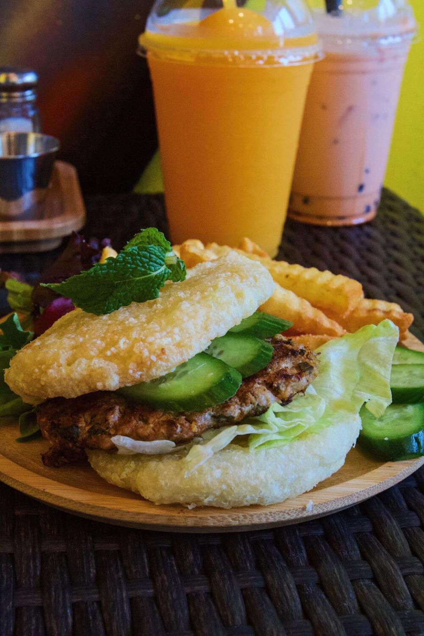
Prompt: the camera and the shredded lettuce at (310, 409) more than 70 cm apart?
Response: no

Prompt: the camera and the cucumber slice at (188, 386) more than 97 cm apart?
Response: no

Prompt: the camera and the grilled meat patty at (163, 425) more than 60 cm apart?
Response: no

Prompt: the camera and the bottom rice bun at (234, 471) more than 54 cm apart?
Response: no

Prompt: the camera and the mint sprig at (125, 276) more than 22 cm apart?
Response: yes

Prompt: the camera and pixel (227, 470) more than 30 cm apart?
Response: yes

